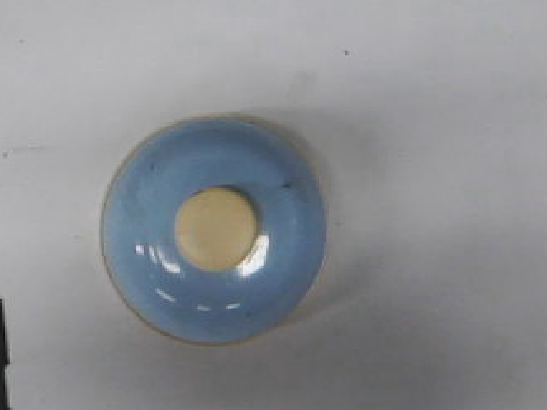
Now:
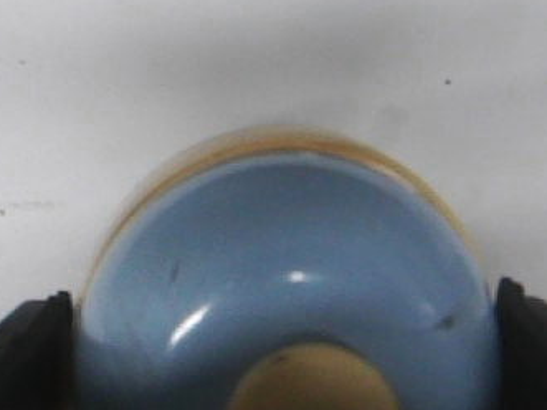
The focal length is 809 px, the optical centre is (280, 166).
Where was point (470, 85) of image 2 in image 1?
[363, 55]
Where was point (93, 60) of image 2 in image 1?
[78, 40]
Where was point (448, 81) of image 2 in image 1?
[346, 53]
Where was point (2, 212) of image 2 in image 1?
[10, 155]
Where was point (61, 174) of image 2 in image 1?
[55, 126]
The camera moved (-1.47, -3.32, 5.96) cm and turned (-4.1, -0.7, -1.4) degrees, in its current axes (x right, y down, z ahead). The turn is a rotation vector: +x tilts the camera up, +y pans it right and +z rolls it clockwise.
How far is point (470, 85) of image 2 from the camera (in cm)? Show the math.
Same point in image 1: (363, 55)
Lens distortion: small
Corrected for the turn = (363, 55) rotated by (4.1, 0.7, 1.4) degrees = (378, -3)
Disparity in x = 378 - 470 = -92 px
Pixels from centre = 378 - 280 = 98 px
Depth = (focal length · move right - pixels from centre · move ahead) / disparity = (809 · (-1.47) - 98 · 5.96) / (-92) = (-1189.23 - 584.08) / (-92) = -1773.31 / (-92) = 19.3 cm
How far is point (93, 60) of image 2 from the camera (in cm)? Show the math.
Same point in image 1: (78, 40)
Lens distortion: small
Corrected for the turn = (78, 40) rotated by (4.1, 0.7, 1.4) degrees = (90, -24)
Disparity in y = -24 - 60 = -84 px
Pixels from centre = -24 - 166 = -190 px
Depth = (focal length · move down - pixels from centre · move ahead) / disparity = (809 · (-3.32) - (-190) · 5.96) / (-84) = (-2685.88 - (-1132.4)) / (-84) = -1553.48 / (-84) = 18.5 cm
